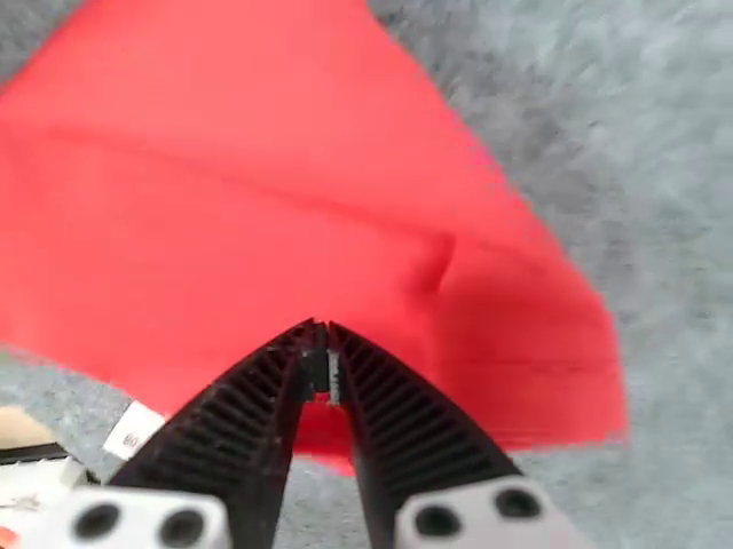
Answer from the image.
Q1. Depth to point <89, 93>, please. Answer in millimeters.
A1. 148 mm

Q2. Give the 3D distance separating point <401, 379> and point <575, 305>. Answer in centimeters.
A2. 8 cm

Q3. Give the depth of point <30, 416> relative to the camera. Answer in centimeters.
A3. 23 cm

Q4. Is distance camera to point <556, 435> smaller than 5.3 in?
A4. no

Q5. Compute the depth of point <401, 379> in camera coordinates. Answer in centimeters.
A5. 11 cm

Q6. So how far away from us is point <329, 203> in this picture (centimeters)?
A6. 16 cm

